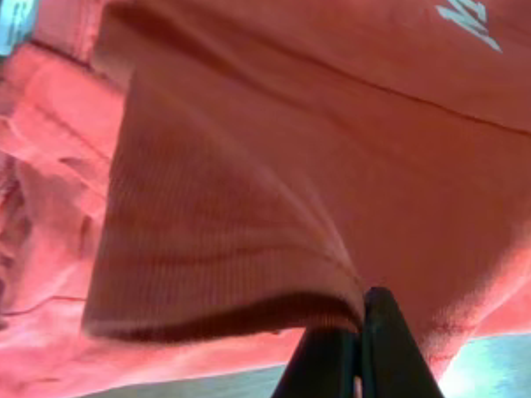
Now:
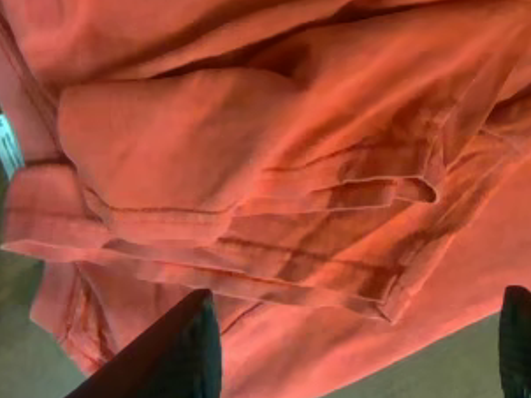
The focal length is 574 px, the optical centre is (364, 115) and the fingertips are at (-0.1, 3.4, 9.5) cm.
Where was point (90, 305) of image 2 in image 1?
[4, 209]
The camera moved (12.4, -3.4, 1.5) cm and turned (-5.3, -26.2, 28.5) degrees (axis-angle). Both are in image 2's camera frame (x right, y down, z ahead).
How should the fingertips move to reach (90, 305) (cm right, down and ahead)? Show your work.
In image 1: (4, 209)
Lens distortion: small
With the camera's turn undone = (4, 209) rotated by (5.3, 26.2, -28.5) degrees = (359, 225)
Parallax in x = 359 - 90 = 269 px
Pixels from centre = 359 - 364 = -5 px
Depth = (focal length * move right - pixels from centre * move ahead) / parallax = (574 * 12.4 - (-5) * 1.5) / 269 = (7117.6 - (-7.5)) / 269 = 7125.1 / 269 = 26.5 cm
Right of the camera ≈ -12.8 cm
Down from the camera ≈ 8.9 cm
Offset = (right, down, depth) - fingertips = (-12.8, 8.9, 26.5) - (-0.1, 3.4, 9.5) = (-12.7, 5.5, 17.0) cm
Between the fingers? no
